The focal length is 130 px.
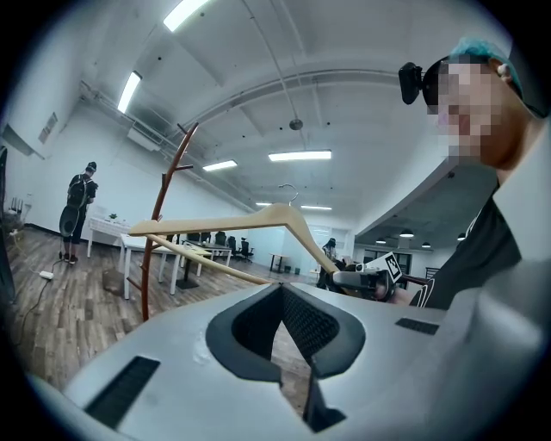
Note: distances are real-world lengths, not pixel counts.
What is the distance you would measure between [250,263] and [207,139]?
5.027 m

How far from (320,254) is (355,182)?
4609 mm

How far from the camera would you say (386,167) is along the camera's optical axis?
2291 mm

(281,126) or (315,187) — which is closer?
(281,126)

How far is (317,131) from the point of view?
241.3 centimetres

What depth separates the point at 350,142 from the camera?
2452mm

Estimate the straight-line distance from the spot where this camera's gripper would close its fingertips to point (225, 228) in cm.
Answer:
13.2

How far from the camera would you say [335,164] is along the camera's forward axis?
3341 millimetres

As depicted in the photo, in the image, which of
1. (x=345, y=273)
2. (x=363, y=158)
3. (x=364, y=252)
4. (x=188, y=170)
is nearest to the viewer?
(x=345, y=273)

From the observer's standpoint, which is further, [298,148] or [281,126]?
[298,148]

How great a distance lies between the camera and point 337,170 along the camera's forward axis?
3.568 m

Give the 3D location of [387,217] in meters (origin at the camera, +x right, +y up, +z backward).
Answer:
(2.471, 0.048, -2.410)

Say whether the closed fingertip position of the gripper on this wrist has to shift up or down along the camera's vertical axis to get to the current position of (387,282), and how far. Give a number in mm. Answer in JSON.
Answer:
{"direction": "down", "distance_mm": 70}

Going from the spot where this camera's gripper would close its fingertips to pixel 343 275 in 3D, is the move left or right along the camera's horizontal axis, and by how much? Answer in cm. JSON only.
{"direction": "right", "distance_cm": 12.0}

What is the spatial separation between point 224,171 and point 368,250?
7.277m

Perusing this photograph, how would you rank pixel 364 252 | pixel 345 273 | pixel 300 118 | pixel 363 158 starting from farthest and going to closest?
pixel 364 252 → pixel 363 158 → pixel 300 118 → pixel 345 273

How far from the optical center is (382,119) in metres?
1.656

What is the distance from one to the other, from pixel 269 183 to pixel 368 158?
3.613 m

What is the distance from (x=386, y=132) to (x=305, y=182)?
3.043 metres

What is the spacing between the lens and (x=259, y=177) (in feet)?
15.958

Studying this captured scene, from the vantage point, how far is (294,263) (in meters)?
5.491

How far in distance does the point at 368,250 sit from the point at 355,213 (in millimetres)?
2033

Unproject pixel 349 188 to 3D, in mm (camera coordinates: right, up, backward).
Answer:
(2612, 1152, -4345)

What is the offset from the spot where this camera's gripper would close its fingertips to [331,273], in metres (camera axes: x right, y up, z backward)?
(0.097, -0.053, -0.125)

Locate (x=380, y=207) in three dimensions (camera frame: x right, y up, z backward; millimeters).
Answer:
(2384, 291, -2568)

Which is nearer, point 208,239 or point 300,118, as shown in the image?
point 300,118

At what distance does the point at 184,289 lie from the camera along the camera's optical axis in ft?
5.926
